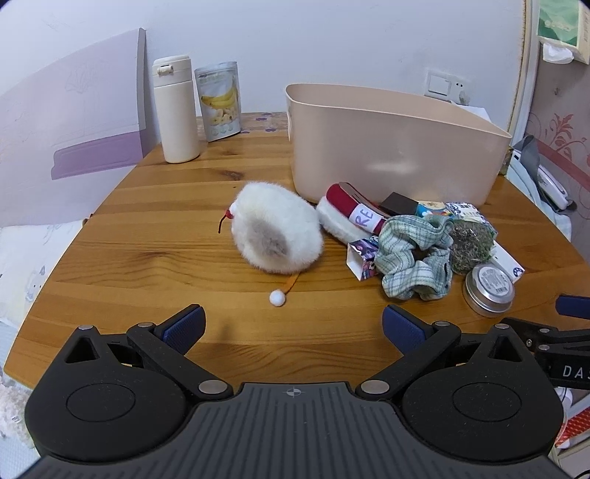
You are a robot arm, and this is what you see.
At what distance from the camera does the point at (259, 308) appear? Give it in millimetres. No need to be exact.

Roughly 207 mm.

Depth check: is the point at (279, 175) in front of the point at (148, 353) from the camera's point of view?

no

Next, the distance between the point at (167, 112) and the point at (279, 175). Give it in millimetres. No need to be exact.

approx 209 mm

Which one is deeper in the image, the point at (104, 142) or the point at (212, 100)?

The point at (104, 142), it's more distant.

Please tell me the depth of the point at (62, 278) as seen from the camera. Give it in millimetres. No need to be exact.

Around 215 mm.

